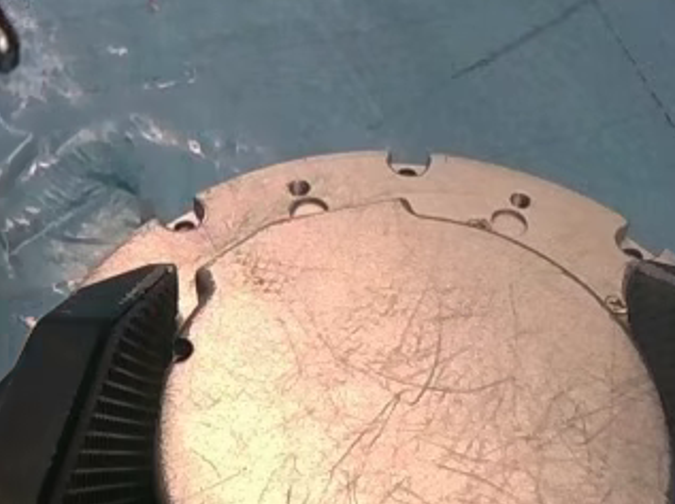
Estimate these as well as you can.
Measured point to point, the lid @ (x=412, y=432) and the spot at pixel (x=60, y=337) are 1.5 inches apart.
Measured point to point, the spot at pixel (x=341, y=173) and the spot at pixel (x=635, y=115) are 3.5 inches apart.
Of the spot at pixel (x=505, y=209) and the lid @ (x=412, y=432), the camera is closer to the lid @ (x=412, y=432).
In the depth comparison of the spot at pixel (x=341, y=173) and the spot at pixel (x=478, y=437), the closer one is the spot at pixel (x=478, y=437).
